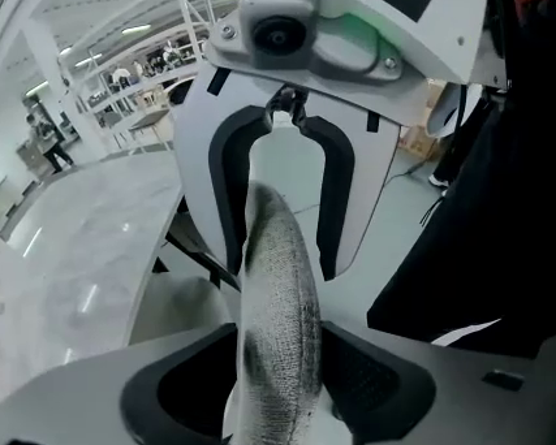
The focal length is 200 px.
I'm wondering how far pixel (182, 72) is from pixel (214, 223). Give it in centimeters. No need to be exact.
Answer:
Looks like 268 centimetres.
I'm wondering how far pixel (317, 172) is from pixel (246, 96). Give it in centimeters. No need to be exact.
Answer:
Looks like 141 centimetres.
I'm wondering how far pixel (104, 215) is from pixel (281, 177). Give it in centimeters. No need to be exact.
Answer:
Looks like 128 centimetres.
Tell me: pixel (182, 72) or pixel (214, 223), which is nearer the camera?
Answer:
Closer: pixel (214, 223)
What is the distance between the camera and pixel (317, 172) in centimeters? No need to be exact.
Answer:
That's 145 centimetres.
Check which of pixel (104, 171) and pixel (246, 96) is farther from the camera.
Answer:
Probably pixel (104, 171).
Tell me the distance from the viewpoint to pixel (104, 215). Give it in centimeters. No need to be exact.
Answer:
Estimated at 26 centimetres.
